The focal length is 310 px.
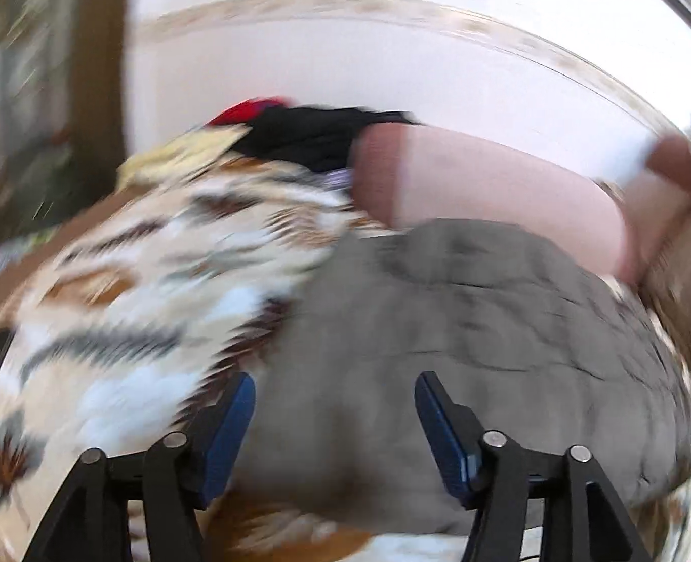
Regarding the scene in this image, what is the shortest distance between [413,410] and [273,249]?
35.9 centimetres

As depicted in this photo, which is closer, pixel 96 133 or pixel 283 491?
pixel 283 491

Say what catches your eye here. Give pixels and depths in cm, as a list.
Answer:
- leaf-patterned cover (100,311): 29.8 cm
- grey garment (464,322): 23.2 cm
- pink bolster pillow (489,190): 59.8 cm

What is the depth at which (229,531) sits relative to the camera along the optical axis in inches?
5.92

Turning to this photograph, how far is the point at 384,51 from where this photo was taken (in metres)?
0.704

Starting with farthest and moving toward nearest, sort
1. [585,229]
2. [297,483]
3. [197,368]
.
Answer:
[585,229]
[197,368]
[297,483]

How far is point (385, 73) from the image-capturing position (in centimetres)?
74.1

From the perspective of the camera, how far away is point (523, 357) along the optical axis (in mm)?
205

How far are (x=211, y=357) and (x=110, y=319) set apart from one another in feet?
0.515

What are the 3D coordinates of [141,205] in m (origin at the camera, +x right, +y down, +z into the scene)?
(-0.425, -0.164, 0.541)

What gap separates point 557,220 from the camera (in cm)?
58.7

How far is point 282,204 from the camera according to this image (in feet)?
1.929

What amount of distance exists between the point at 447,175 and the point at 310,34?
23.47 inches

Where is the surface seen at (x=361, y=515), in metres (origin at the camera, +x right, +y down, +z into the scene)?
(0.010, 0.138, 0.146)

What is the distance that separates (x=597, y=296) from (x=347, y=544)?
14.40 inches

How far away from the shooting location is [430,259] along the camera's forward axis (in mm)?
294

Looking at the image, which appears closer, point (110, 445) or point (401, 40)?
point (110, 445)

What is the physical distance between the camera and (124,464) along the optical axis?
56 millimetres
